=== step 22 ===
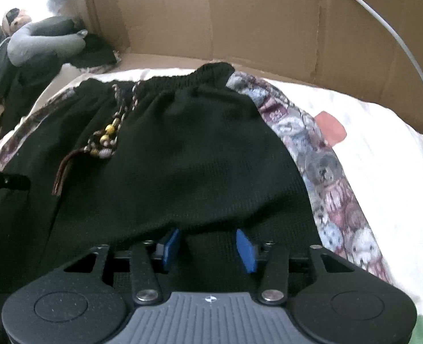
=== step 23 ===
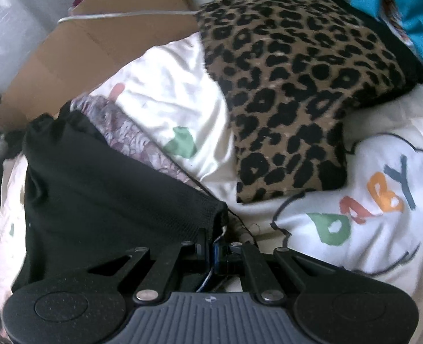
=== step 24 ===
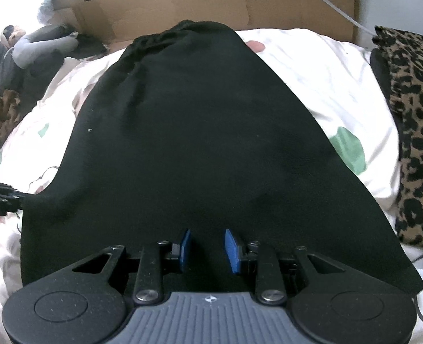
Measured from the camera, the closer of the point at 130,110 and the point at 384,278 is the point at 384,278.
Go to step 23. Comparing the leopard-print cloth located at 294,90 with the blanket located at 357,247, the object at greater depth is the leopard-print cloth.
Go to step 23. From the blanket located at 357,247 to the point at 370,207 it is 5 centimeters.
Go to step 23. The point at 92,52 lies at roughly 41 centimeters from the camera.
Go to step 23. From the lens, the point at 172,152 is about 24 centimeters away.
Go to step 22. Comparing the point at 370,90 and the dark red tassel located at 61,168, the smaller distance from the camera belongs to the dark red tassel located at 61,168.
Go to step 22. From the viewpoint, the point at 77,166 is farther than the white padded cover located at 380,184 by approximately 4 centimeters.
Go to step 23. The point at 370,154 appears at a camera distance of 15 centimeters.
